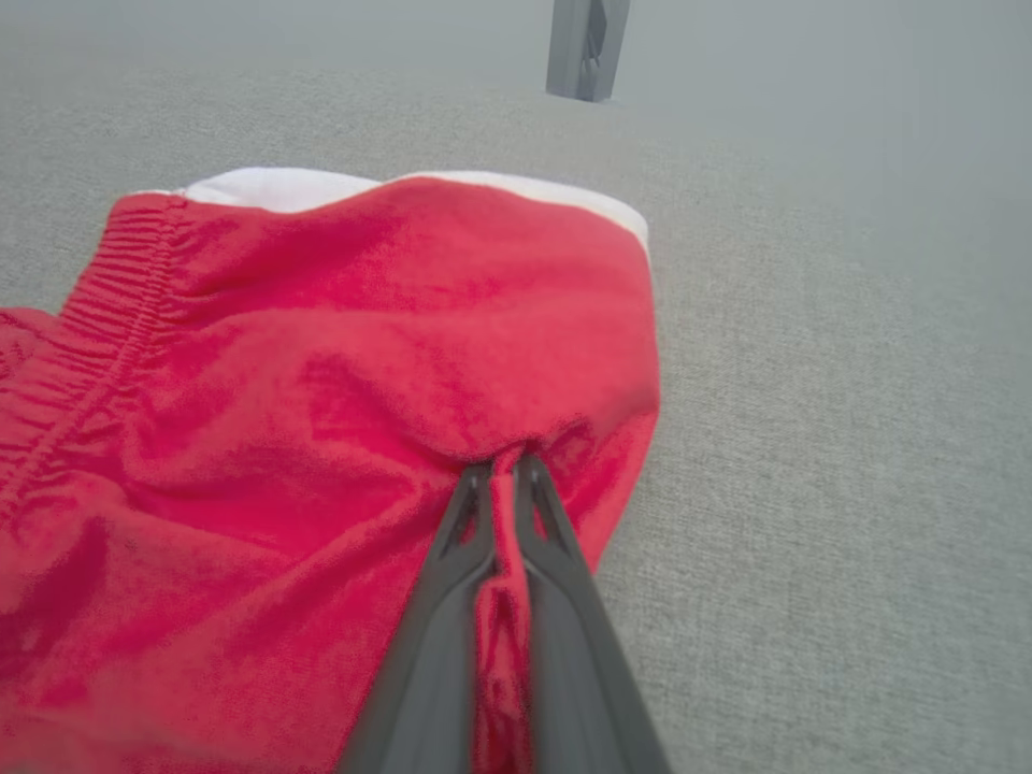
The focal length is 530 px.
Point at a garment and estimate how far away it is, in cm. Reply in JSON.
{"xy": [330, 334], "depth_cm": 13.6}
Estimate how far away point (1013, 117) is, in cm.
46.8
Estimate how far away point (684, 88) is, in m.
0.53
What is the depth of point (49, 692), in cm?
11.3
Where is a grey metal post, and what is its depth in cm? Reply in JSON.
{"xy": [592, 66], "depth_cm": 54.1}
